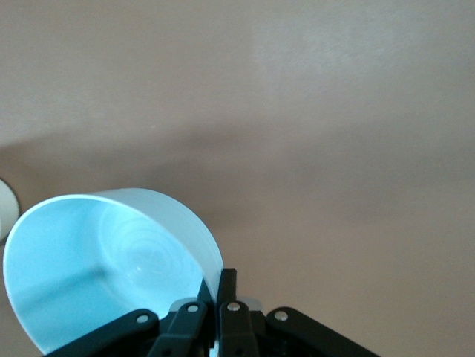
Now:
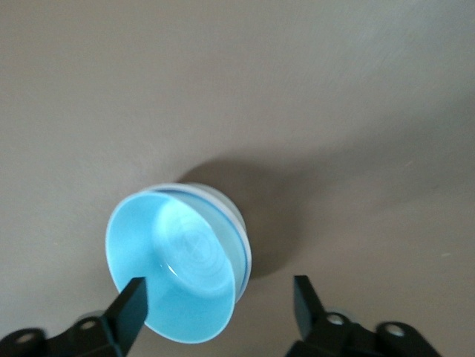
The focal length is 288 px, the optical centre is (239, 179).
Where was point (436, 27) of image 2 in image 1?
[133, 118]
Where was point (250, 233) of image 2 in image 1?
[20, 205]
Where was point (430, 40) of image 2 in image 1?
[130, 124]
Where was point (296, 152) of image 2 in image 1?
[53, 163]
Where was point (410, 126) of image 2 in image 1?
[116, 168]
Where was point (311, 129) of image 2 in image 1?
[63, 152]
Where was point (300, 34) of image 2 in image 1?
[61, 94]
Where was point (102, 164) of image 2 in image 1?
out of view
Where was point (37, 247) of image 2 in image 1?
out of view
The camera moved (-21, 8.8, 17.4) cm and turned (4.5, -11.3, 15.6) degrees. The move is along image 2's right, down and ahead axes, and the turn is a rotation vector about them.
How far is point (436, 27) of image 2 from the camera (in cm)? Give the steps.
Match in image 1: (133, 118)
Lens distortion: small
Without the rotation = (133, 118) rotated by (-4.5, 11.3, -15.6) degrees = (185, 165)
Shift in x = 185 - 436 = -251 px
Pixels from centre = 185 - 239 = -54 px
Depth = (focal length * move right - pixels from centre * move ahead) / shift = (288 * (-21) - (-54) * 17.4) / (-251) = (-6048 - (-939.6)) / (-251) = -5108.4 / (-251) = 20.4 cm
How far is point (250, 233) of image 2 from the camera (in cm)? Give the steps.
Match in image 1: (20, 205)
Lens distortion: small
Without the rotation = (20, 205) rotated by (-4.5, 11.3, -15.6) degrees = (111, 269)
Shift in x = 111 - 250 = -139 px
Pixels from centre = 111 - 239 = -128 px
Depth = (focal length * move right - pixels from centre * move ahead) / shift = (288 * (-21) - (-128) * 17.4) / (-139) = (-6048 - (-2227.2)) / (-139) = -3820.8 / (-139) = 27.5 cm
